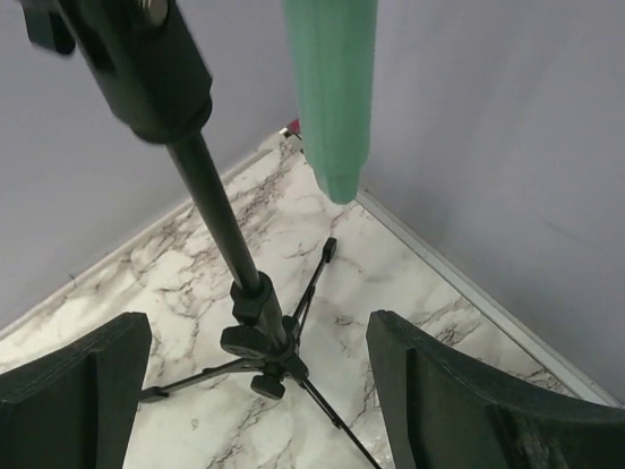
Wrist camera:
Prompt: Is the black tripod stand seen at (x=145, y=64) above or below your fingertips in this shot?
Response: above

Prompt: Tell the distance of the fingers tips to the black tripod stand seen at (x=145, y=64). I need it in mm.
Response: 89 millimeters

